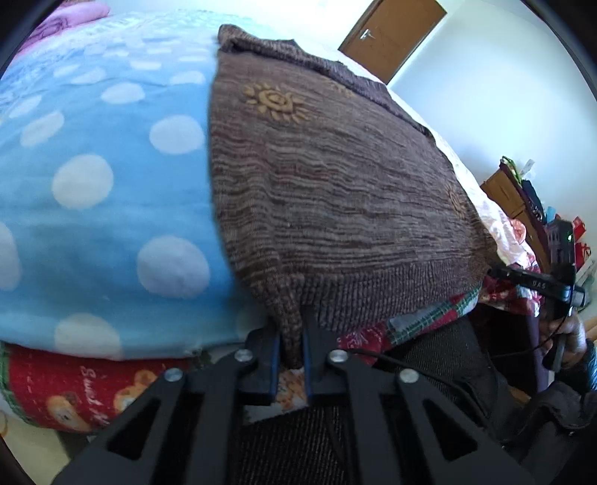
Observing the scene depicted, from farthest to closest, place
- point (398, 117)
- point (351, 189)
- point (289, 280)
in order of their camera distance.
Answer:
point (398, 117) → point (351, 189) → point (289, 280)

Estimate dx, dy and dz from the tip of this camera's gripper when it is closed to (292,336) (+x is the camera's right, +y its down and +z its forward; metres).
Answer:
(0.000, 0.000, -0.037)

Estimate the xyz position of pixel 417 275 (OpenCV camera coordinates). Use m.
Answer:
(0.100, 0.016, 0.161)

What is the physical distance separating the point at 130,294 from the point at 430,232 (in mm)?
230

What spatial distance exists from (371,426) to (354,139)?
206mm

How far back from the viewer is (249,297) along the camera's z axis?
0.312 feet

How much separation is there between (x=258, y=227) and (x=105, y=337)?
8.0 centimetres

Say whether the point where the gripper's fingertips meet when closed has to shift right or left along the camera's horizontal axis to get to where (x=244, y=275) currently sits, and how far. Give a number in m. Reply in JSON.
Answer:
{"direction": "left", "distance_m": 0.019}

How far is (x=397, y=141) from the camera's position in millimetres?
236

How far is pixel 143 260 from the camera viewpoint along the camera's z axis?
0.073m

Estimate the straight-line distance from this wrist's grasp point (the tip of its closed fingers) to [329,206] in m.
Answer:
0.068

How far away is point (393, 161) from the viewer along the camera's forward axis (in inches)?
8.02

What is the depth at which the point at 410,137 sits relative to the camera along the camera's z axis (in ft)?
0.923

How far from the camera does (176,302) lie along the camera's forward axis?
3.14 inches

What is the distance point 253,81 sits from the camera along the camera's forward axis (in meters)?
0.156

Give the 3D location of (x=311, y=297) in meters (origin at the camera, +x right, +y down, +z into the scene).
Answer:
(0.010, 0.021, 0.110)

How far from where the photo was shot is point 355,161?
168 mm

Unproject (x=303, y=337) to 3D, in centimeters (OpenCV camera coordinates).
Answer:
(0.5, 3.4, 9.0)

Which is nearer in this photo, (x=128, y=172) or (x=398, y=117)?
(x=128, y=172)

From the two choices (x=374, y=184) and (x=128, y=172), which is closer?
(x=128, y=172)

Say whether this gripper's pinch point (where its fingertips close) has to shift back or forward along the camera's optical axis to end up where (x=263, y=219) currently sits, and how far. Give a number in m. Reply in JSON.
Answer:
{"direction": "back", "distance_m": 0.030}

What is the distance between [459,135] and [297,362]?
2.615m

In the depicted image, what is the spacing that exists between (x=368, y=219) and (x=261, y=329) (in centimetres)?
10.3

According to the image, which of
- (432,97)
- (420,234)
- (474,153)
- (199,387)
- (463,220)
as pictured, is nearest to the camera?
(199,387)

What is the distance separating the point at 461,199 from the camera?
29.2 centimetres

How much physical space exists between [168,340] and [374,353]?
4.71 inches

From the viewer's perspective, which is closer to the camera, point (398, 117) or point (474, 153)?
point (398, 117)
